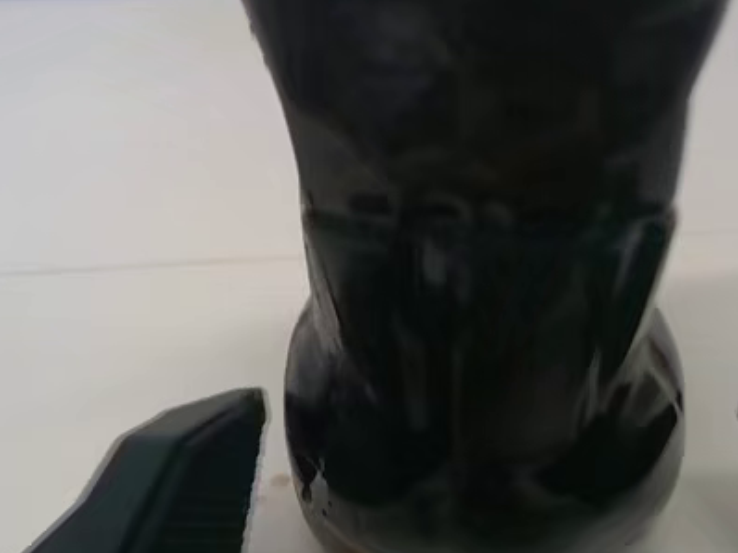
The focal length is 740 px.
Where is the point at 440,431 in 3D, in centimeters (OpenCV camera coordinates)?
(0.7, 1.5, 7.2)

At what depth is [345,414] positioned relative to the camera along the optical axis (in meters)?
0.08

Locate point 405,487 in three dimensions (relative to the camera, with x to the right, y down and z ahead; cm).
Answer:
(0.4, 2.2, 7.7)

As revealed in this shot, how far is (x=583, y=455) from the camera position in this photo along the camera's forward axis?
0.07 m

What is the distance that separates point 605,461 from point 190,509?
4.3cm

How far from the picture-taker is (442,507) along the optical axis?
0.07 metres

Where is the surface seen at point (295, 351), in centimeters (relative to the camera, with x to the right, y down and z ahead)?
(-0.9, 1.0, 9.4)

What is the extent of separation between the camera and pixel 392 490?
3.07 inches

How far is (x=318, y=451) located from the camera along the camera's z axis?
86 millimetres

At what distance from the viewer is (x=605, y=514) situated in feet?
0.25

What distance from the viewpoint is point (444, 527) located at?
7.6 cm

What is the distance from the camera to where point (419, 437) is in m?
0.07

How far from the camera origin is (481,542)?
0.249 feet
